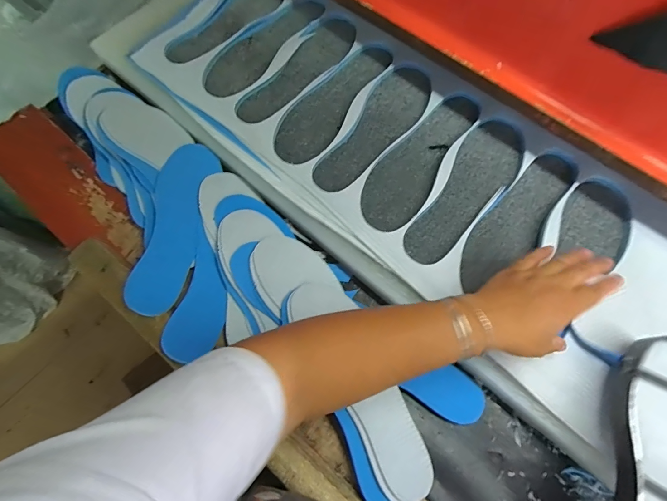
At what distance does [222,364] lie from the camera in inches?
10.39

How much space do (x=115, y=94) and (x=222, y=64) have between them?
0.170 metres

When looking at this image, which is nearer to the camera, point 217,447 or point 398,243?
point 217,447

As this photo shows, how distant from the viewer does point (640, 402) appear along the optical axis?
0.389 m

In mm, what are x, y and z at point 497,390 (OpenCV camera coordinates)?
(199, 169, 438)

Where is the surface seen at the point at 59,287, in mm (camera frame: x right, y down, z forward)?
(-998, 134, 1313)

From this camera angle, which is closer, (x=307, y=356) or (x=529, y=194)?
(x=307, y=356)

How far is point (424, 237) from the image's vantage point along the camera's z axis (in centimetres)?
48.9

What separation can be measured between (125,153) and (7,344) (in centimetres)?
117.7

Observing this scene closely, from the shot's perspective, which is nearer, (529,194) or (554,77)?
(554,77)

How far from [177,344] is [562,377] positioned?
1.457 ft

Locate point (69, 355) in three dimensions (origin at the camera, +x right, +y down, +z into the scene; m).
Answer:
(-0.990, 0.393, 1.351)

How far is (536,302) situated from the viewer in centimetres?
35.0

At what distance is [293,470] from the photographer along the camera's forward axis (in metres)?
0.377

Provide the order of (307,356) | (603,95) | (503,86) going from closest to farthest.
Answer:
(307,356) → (603,95) → (503,86)

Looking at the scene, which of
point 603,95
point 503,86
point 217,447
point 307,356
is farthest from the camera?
point 503,86

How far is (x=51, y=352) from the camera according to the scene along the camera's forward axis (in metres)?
1.323

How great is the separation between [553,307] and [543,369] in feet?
0.375

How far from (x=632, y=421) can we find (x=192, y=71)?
2.360 feet

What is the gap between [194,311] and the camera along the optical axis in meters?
0.446

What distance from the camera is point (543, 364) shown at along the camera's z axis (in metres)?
0.420

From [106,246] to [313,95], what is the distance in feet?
1.226

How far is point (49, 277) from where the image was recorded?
1.255 metres
